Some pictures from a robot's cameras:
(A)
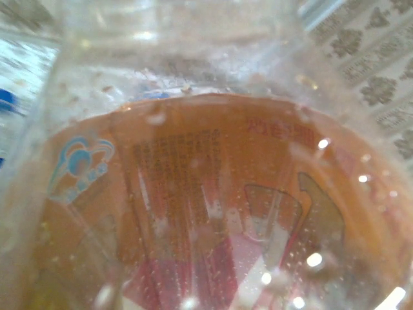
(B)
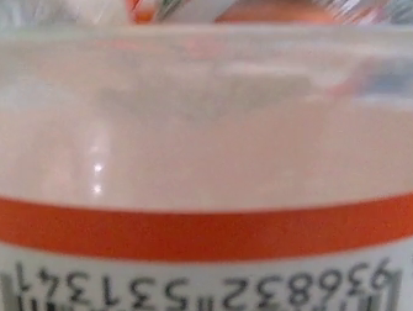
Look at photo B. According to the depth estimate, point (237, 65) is 0.052 m from the camera.
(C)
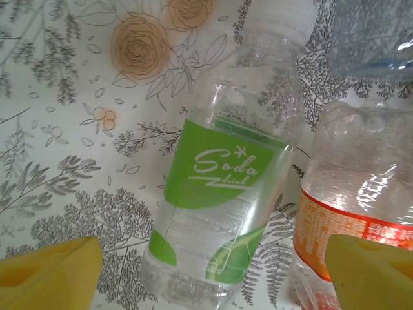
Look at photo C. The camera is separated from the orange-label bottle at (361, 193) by 0.113 m.
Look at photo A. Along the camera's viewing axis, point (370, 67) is 0.573 m out.
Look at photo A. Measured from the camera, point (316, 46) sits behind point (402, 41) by 0.121 m.
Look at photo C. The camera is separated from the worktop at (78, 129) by 0.178 m.
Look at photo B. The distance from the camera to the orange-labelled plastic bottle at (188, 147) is 0.049 m.
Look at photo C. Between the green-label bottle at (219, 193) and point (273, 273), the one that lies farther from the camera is point (273, 273).
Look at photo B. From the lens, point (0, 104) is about 0.050 m away.
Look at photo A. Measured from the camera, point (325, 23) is 0.631 m away.
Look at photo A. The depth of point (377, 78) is 0.566 m.
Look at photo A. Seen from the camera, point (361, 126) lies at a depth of 0.594 m.
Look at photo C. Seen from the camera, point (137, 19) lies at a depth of 0.156 m.
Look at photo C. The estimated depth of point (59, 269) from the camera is 0.069 m.
